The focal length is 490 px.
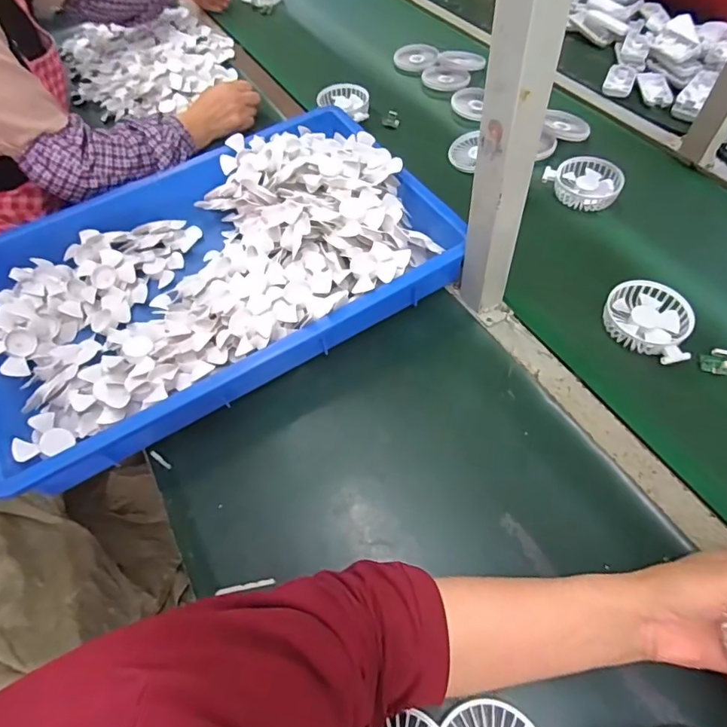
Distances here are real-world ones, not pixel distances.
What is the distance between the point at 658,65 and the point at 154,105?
0.91 m

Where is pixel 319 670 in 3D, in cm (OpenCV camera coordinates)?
(-2.2, 16.0, 26.8)

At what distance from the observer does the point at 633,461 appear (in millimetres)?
482

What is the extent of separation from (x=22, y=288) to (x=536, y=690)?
69.5 cm

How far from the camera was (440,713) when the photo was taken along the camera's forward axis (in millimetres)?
399

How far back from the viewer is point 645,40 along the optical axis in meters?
0.86

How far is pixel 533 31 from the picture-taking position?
327 mm

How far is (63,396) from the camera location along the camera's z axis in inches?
21.22

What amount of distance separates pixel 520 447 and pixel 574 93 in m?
0.66

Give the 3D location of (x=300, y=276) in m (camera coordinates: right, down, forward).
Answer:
(-0.072, -0.102, 0.561)

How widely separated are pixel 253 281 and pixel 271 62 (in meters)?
0.66

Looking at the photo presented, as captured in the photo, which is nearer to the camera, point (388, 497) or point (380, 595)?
point (380, 595)

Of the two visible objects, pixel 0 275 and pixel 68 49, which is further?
pixel 68 49

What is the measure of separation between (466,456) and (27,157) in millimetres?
681

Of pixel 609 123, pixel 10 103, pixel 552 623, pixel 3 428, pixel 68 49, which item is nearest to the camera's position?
pixel 552 623

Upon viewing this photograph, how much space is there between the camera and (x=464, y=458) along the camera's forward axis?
517 mm

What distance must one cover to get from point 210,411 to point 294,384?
95 mm

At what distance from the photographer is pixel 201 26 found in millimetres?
1040

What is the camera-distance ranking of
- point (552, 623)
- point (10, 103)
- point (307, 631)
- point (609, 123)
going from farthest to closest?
point (609, 123) > point (10, 103) > point (552, 623) > point (307, 631)

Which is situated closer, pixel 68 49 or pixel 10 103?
pixel 10 103

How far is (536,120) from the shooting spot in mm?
392

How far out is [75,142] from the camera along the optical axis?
25.51 inches

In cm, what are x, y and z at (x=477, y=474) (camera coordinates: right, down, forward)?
(11.8, 11.3, 50.6)
